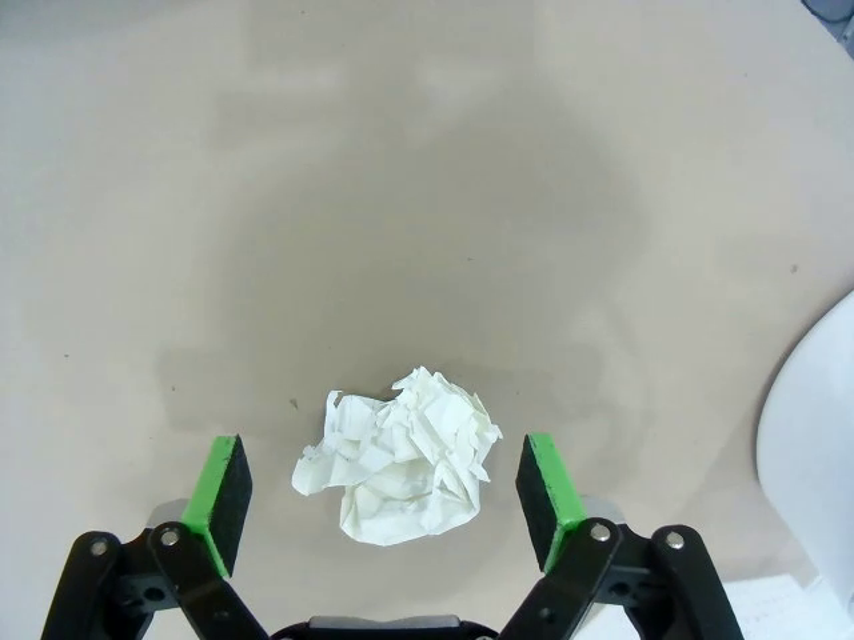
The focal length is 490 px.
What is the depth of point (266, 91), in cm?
11.2
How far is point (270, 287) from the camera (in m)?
0.137
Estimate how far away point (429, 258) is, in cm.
13.7
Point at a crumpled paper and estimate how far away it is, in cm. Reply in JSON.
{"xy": [398, 470], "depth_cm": 13.8}
